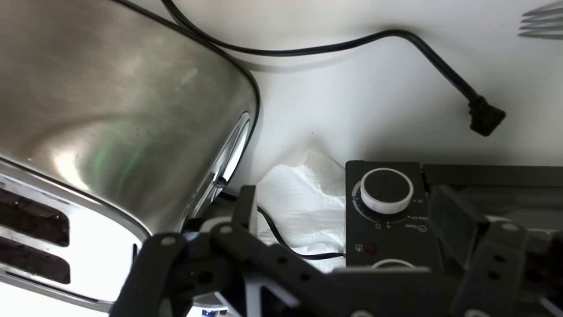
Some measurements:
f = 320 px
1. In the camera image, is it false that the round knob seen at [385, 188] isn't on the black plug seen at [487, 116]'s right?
no
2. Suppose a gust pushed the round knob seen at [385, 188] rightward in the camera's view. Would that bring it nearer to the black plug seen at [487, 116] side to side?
yes
